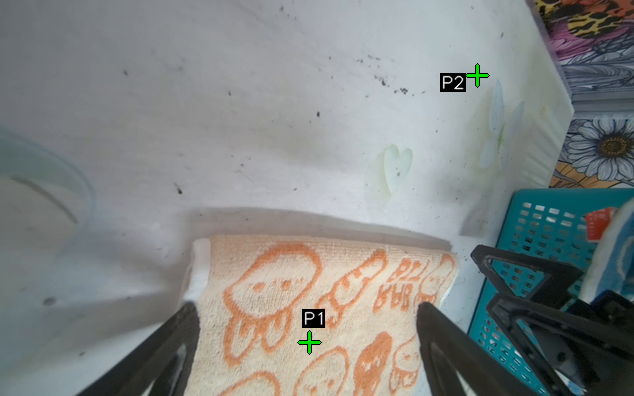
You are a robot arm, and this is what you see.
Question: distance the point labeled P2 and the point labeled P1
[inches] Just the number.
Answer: 9.6

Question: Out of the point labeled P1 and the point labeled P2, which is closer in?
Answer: point labeled P1

